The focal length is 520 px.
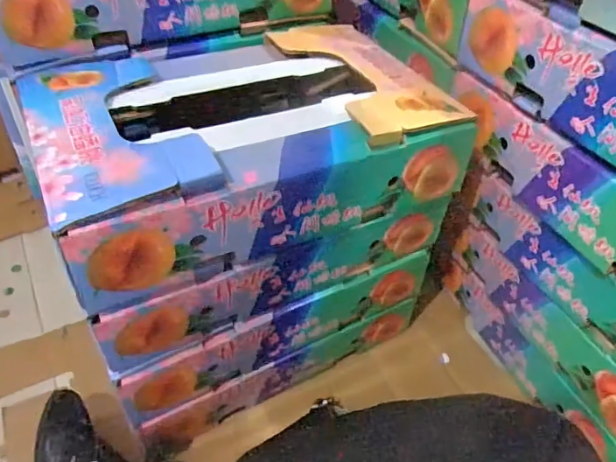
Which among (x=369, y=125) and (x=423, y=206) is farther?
(x=423, y=206)

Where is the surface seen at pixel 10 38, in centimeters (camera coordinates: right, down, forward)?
(-30.3, -19.6, 52.9)

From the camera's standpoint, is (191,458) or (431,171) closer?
(431,171)

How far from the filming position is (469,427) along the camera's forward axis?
0.516 metres

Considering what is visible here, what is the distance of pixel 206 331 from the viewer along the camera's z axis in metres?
0.528

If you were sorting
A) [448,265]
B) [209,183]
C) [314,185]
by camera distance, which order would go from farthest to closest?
[448,265] → [314,185] → [209,183]

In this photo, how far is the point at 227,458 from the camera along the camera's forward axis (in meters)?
0.634

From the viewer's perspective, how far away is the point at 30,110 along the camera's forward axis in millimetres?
476

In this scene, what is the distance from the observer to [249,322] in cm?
55.9

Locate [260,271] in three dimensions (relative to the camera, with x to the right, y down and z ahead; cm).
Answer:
(-4.7, 4.0, 50.7)

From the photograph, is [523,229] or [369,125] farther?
[523,229]

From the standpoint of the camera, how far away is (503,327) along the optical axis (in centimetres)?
72.3

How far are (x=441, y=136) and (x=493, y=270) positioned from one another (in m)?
0.266

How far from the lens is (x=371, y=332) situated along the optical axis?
0.718 m

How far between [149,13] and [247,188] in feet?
0.950

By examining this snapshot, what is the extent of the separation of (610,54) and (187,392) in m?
0.522

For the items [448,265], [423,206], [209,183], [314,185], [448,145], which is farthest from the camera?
[448,265]

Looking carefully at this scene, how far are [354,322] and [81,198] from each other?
404mm

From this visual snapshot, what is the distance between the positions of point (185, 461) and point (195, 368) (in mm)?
143

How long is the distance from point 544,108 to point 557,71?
1.53 inches

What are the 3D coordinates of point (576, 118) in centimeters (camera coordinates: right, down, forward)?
(24.6, -10.3, 46.9)

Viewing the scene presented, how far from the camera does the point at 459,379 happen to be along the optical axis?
71.9cm

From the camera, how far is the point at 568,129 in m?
0.483
